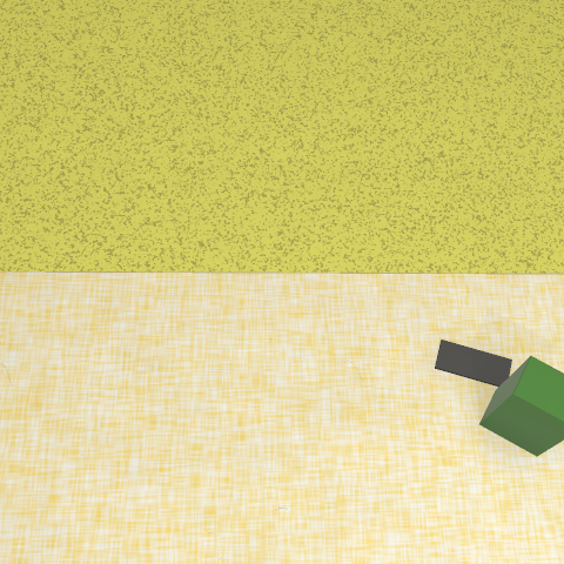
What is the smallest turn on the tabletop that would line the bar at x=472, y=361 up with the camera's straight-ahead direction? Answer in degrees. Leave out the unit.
78
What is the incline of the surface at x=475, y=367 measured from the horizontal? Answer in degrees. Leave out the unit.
0
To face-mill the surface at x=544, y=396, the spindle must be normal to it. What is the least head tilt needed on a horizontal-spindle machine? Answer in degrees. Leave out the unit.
90
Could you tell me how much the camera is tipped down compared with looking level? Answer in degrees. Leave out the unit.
66
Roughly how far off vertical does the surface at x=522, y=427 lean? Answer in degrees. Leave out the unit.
0
